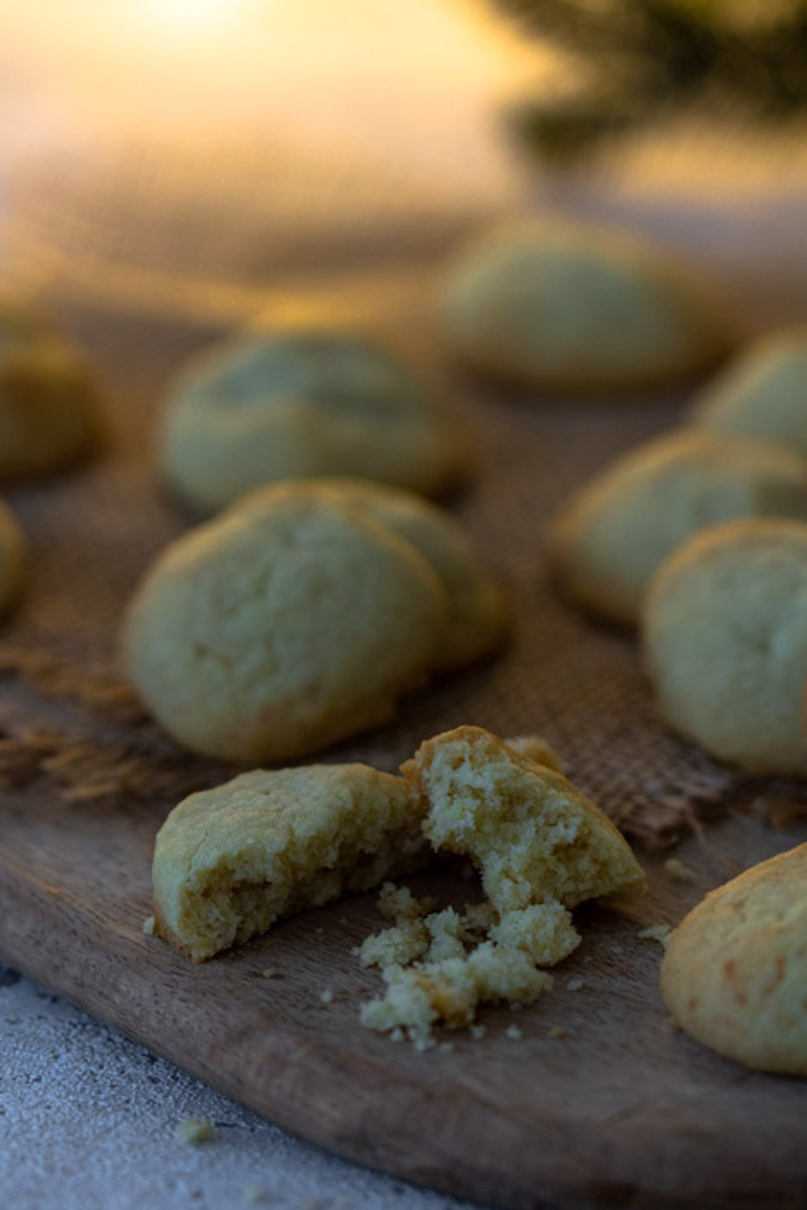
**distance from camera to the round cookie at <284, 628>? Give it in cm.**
Its depth is about 40.9 cm.

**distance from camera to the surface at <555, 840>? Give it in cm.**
Its depth is about 35.6 cm.

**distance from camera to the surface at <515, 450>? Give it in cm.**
Its depth is about 54.7 cm.

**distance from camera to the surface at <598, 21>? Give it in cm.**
Its depth is about 49.4 cm.

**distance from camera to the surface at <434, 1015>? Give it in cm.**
Its depth is about 33.4 cm.

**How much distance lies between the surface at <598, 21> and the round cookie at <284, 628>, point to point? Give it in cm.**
My estimate is 16.8 cm.

